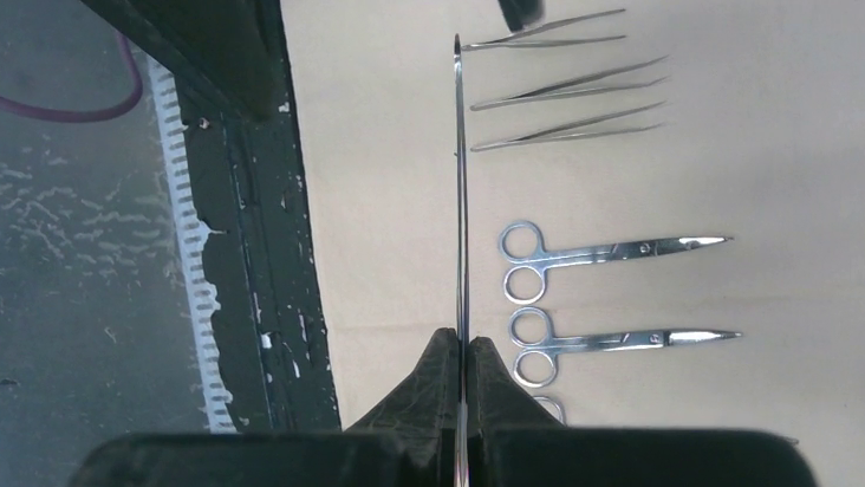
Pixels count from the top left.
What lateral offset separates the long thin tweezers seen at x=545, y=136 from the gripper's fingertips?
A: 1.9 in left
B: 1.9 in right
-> B
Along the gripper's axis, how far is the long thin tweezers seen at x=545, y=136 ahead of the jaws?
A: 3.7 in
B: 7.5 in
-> B
